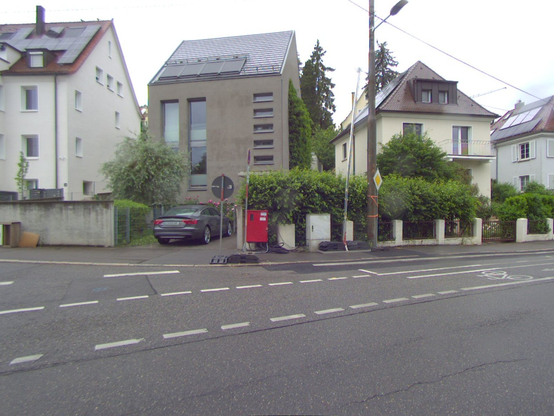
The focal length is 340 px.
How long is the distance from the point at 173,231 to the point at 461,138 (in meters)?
20.8

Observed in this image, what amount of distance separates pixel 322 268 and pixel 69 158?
69.1 feet

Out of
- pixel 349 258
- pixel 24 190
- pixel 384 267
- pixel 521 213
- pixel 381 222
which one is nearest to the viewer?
pixel 384 267

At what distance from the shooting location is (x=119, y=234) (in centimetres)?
1276

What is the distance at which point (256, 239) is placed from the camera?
1081cm

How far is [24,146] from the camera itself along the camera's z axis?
2297 centimetres

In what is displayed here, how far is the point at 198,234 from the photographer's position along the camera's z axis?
1193 cm

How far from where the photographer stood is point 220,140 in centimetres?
1900

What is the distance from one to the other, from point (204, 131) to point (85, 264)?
12289 millimetres

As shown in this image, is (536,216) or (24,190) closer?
(536,216)

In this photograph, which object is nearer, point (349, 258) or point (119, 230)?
point (349, 258)

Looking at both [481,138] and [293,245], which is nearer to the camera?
[293,245]

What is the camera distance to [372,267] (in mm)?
8643

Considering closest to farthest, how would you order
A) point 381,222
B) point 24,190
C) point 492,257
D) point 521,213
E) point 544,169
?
point 492,257 < point 381,222 < point 521,213 < point 24,190 < point 544,169

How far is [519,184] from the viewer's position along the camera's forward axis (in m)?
32.6

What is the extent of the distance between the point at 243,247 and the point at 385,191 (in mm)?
6434

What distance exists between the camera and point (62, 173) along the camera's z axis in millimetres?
22360

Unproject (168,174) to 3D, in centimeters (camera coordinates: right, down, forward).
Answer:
(-479, -139, 1522)

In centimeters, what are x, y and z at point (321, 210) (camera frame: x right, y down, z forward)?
(154, 9, 1168)

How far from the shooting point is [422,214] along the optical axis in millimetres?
14485

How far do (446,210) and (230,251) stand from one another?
34.7 ft

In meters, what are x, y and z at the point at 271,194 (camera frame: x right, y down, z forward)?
(-0.16, -0.43, 11.43)

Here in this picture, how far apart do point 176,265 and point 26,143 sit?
2553cm
